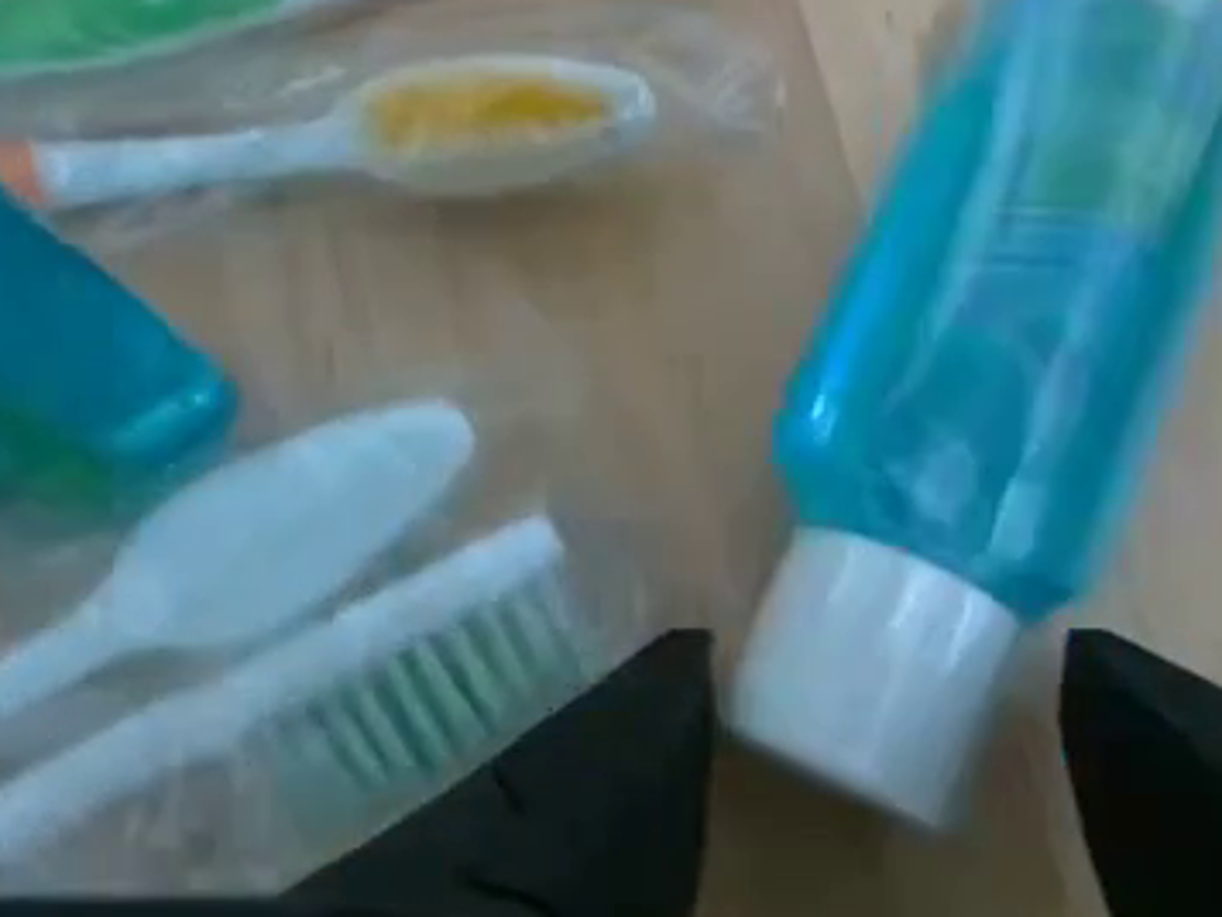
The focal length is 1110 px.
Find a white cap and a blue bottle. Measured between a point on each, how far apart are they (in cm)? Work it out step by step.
White cap: pixel (883, 637), depth ≈ 9.4 cm
Blue bottle: pixel (997, 352), depth ≈ 9.8 cm
Difference across the image ≈ 2.7 cm
Depth difference = 9.8 - 9.4 = 0.4 cm
Distance = √(difference across the image² + depth difference²) = √(2.7² + 0.4²) = 2.7 cm
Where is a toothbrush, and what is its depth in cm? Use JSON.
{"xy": [272, 530], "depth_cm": 9.5}
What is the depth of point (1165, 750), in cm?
8.3
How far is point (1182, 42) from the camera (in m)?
0.11
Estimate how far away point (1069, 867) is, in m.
0.11
